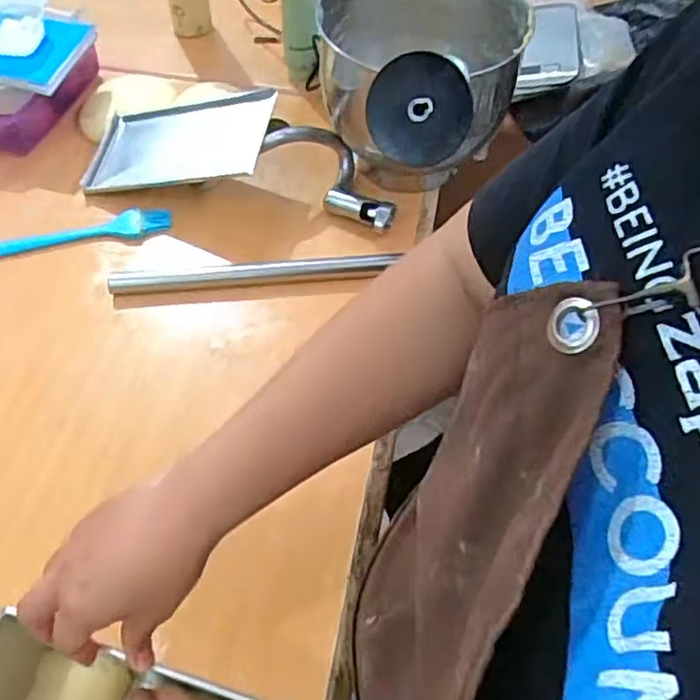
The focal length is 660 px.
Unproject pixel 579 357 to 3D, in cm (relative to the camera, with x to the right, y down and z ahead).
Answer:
(7.7, 0.1, 23.2)

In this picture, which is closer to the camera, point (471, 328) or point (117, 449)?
point (471, 328)

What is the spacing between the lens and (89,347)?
0.689m

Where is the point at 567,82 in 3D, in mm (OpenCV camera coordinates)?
(287, -354, 848)

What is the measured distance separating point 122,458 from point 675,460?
530mm

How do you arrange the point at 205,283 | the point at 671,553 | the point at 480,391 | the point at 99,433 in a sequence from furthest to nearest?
the point at 205,283 > the point at 99,433 > the point at 480,391 > the point at 671,553

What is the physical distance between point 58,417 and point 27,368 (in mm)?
73

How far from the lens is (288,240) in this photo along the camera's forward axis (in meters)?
0.786

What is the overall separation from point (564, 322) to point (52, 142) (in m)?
0.812

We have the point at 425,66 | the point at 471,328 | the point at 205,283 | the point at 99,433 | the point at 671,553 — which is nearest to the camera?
the point at 671,553

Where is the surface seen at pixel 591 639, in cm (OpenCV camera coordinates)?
(6.8, 8.0, 20.7)

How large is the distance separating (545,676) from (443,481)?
0.287 ft

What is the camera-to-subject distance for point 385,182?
2.692ft

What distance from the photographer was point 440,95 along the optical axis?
0.588 metres

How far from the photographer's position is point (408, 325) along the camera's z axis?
15.19 inches

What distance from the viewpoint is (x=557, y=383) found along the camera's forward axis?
236 millimetres

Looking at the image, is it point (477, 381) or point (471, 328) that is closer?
point (477, 381)

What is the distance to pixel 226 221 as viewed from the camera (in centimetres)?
77.2

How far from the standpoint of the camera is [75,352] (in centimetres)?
68.7

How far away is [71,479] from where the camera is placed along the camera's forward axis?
0.618 metres

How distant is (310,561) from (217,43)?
2.416 feet

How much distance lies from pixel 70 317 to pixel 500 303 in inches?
22.90

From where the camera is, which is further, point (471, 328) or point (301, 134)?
point (301, 134)
